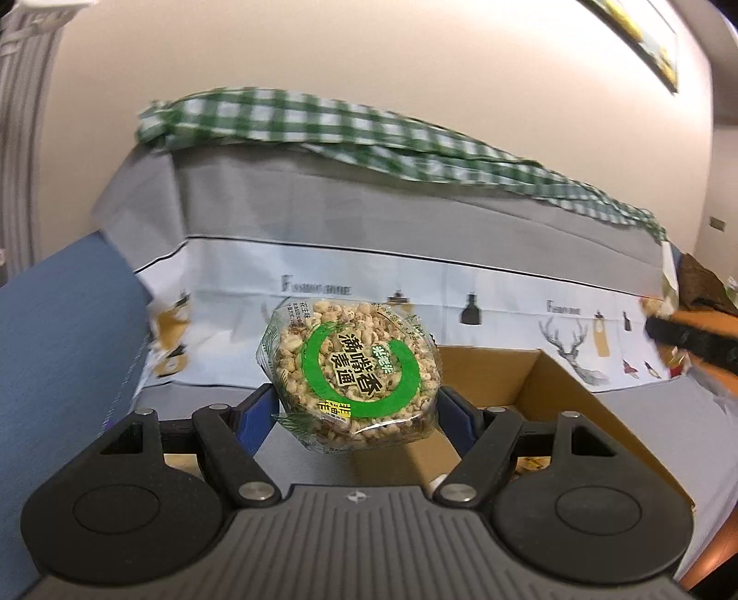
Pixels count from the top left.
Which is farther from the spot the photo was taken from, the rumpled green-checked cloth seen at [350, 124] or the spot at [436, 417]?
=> rumpled green-checked cloth seen at [350, 124]
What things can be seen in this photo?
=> A snack package, a cardboard box, a checked cloth, a printed cloth, a blue padded surface and gripper jaws.
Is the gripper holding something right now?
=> Yes, it is.
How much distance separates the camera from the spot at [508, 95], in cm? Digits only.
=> 75.3
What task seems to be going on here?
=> The gripper seems to be moving a packaged snack into or out of a cardboard box.
